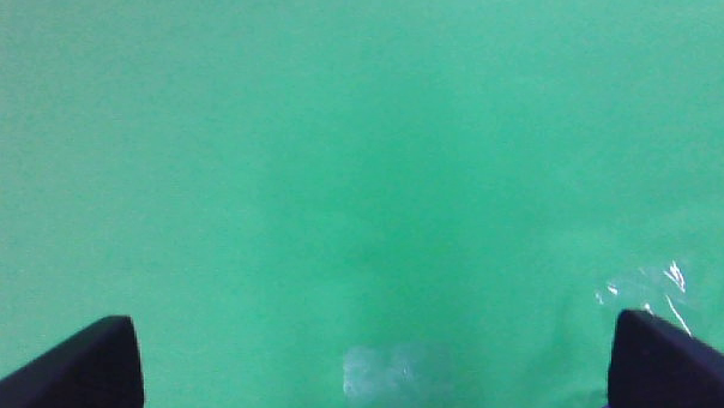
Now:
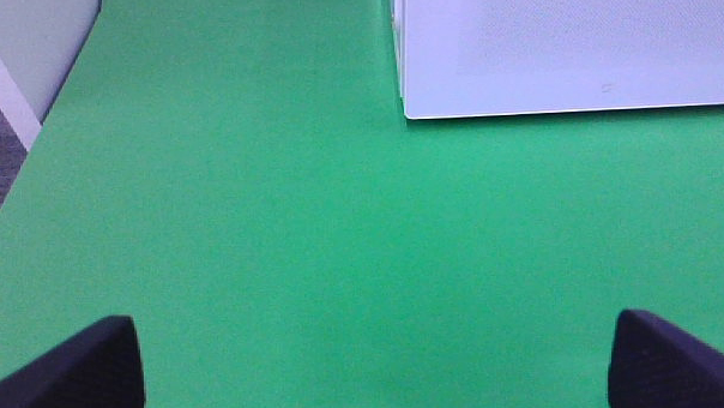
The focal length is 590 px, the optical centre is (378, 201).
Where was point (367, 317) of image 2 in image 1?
[348, 185]
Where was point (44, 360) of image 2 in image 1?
on the gripper
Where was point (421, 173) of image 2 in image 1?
[410, 5]
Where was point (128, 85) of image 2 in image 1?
out of view
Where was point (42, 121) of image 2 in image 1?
out of view
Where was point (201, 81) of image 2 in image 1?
out of view
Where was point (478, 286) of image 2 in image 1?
[474, 149]
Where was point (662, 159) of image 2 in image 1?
out of view
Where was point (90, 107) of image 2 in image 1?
out of view
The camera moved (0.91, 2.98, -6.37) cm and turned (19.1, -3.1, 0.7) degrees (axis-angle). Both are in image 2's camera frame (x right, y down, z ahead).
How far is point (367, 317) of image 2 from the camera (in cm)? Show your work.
In image 1: (348, 185)
Lens distortion: small
With the camera's turn undone = (348, 185) rotated by (-19.1, 3.1, -0.7) degrees = (381, 388)
Shift in y = 388 − 317 = 71 px
Pixels from centre = 388 − 201 = 187 px
Depth = (focal length × move down − pixels from centre × move ahead) ÷ shift = (590 × 2.98 − 187 × (-6.37)) ÷ 71 = (1758.2 − (-1191.19)) ÷ 71 = 2949.39 ÷ 71 = 41.5 cm
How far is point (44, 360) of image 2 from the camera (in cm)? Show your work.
In image 1: it moves with the camera, so can't triangulate
Depth ≈ 9.7 cm
